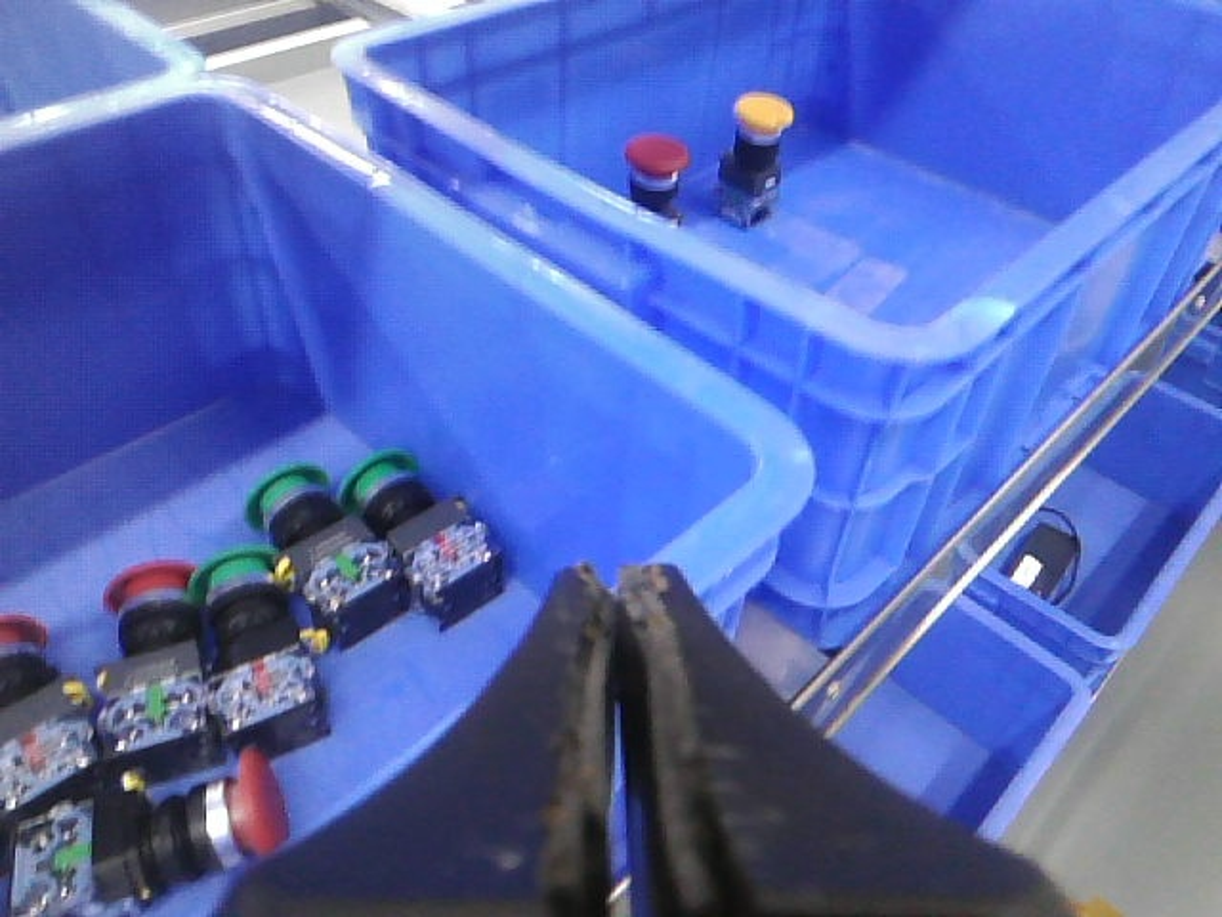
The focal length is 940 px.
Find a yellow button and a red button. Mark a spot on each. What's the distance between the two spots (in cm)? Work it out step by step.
Yellow button: pixel (760, 113), depth ≈ 59.7 cm
Red button: pixel (655, 153), depth ≈ 54.7 cm
Offset across the image ≈ 7.9 cm
Depth offset = 59.7 - 54.7 = 5.0 cm
Distance = √(offset across the image² + depth offset²) = √(7.9² + 5.0²) = 9.3 cm
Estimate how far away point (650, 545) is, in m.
0.325
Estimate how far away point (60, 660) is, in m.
0.377
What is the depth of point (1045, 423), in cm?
45.8
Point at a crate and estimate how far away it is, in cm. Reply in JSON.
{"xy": [999, 209], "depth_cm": 66.4}
